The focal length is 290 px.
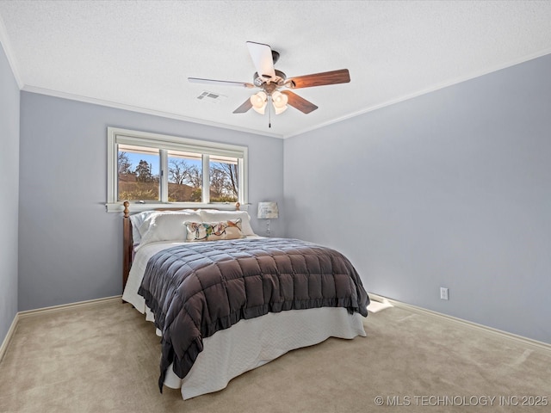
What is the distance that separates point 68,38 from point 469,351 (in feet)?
12.8

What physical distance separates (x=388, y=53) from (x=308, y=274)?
1.94 metres

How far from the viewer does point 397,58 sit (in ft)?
8.15

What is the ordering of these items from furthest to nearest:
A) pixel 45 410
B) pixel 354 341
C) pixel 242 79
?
pixel 242 79, pixel 354 341, pixel 45 410

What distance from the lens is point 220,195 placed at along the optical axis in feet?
14.9

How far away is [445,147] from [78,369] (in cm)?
367

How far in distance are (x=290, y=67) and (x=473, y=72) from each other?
5.63 ft

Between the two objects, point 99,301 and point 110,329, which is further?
point 99,301

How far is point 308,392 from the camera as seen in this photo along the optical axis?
5.81 ft

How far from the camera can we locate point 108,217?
3.50 meters

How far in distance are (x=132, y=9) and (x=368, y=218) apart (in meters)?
3.15

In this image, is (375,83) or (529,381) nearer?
(529,381)

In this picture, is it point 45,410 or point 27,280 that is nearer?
point 45,410

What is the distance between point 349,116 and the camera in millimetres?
3938

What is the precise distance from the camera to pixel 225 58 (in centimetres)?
246

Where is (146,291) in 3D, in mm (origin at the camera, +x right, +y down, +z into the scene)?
(-1111, 732, 2512)

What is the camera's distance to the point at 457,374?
196cm

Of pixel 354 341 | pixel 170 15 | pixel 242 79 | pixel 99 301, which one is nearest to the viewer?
pixel 170 15

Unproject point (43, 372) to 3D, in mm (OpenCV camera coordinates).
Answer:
(-1599, 1142, 2006)

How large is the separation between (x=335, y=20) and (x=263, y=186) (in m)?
3.12

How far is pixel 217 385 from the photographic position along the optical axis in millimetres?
1794

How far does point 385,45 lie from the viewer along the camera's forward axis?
7.50ft

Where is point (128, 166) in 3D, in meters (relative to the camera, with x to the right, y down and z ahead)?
(-1.88, -0.51, 3.73)
